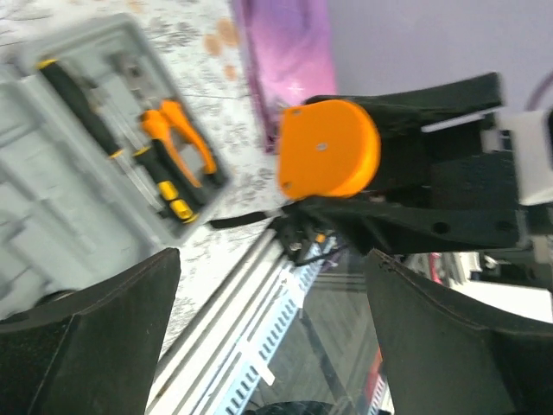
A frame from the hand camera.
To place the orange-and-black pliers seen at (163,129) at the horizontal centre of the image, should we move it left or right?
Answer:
right
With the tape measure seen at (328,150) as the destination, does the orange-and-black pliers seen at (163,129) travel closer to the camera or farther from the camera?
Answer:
closer
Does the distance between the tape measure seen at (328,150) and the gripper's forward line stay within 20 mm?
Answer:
no
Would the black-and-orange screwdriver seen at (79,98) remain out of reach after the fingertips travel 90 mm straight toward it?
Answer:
yes
